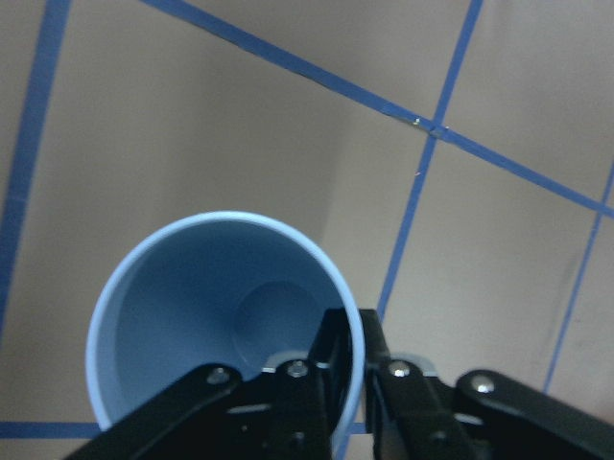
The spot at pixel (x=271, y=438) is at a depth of 8.2 cm.
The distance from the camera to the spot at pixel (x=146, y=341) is 16.1 cm.
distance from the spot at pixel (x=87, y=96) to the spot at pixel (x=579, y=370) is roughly 53.8 cm
